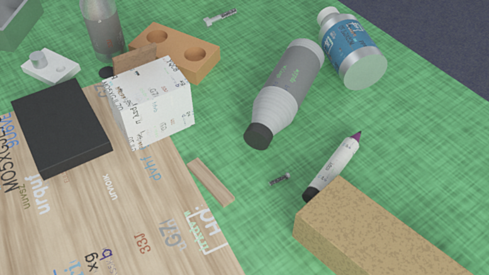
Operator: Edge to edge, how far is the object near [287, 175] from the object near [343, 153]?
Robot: around 23 millimetres
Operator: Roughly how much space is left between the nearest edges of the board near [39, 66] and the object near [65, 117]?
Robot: around 11 millimetres
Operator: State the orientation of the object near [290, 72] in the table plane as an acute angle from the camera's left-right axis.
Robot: around 65°
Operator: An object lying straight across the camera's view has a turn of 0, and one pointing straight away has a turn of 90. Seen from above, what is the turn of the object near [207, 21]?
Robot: around 36°
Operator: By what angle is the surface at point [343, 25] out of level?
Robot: around 13°
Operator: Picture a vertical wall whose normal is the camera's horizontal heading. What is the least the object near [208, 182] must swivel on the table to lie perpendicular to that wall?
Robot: around 39°
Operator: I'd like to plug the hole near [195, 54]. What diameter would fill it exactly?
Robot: around 28 millimetres
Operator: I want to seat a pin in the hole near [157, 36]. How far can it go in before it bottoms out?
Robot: around 12 millimetres
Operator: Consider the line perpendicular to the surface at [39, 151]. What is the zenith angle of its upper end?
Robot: around 0°
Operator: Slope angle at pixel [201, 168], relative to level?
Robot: around 0°
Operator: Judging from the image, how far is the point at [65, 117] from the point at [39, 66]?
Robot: around 106 millimetres
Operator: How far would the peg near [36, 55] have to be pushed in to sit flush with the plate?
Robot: around 15 millimetres
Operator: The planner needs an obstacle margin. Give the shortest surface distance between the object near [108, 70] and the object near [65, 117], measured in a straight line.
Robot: around 30 millimetres
